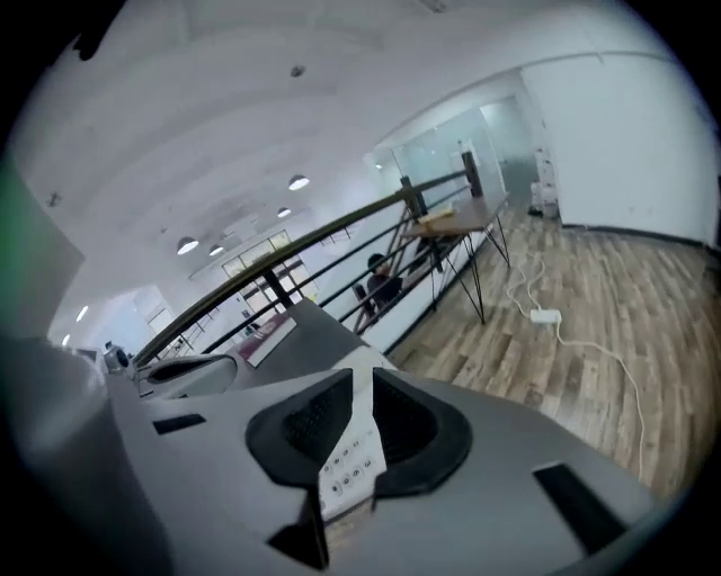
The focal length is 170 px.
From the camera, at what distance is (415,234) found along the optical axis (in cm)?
113.8

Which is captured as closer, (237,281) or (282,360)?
(282,360)

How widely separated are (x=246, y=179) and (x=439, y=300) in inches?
221.42

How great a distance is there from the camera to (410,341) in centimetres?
131.0

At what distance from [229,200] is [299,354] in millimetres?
6134

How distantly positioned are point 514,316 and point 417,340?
79.3 centimetres

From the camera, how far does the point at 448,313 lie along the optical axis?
138.3 cm

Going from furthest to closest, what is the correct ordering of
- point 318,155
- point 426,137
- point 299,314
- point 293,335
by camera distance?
point 318,155
point 426,137
point 299,314
point 293,335

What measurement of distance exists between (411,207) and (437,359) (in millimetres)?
3285

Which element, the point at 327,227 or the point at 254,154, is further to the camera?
the point at 254,154

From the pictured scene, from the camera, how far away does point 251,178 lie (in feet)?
12.764

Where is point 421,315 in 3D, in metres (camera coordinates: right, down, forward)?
(0.519, 0.254, 1.441)

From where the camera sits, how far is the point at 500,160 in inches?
107.57

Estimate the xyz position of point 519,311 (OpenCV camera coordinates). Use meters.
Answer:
(1.232, 0.191, 1.047)

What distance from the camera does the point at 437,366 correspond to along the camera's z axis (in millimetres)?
1028

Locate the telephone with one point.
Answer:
(353,462)

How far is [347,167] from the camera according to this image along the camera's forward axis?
158.55 inches

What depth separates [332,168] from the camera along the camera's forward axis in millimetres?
4371
